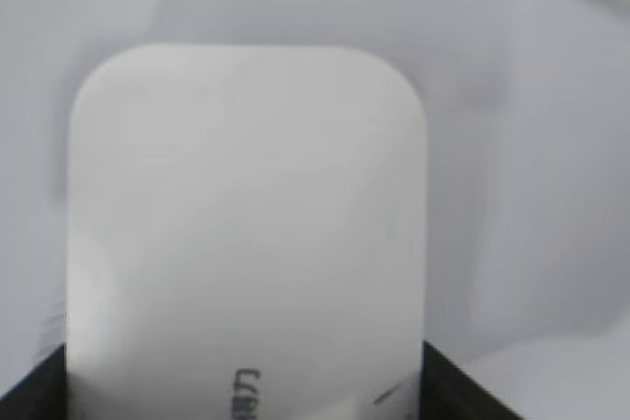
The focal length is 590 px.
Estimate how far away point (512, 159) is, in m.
0.127
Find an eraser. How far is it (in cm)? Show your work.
Location: (244, 262)
Opposite edges: (67, 304), (422, 308)
Size in pixels = √((422 - 67)² + (308 - 304)²) = 355 px
Physical size ≈ 6.0 cm
Distance = focal length × physical size / size in pixels = 590 × 6.0 / 355 = 10.0 cm
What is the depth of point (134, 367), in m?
0.100
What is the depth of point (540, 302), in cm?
13.2
